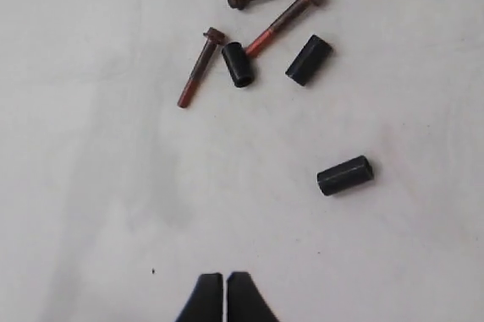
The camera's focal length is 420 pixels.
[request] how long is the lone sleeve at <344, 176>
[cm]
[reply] 3.6 cm
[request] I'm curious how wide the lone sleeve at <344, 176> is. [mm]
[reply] 17 mm
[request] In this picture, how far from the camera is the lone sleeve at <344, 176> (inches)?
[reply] 11.0 in
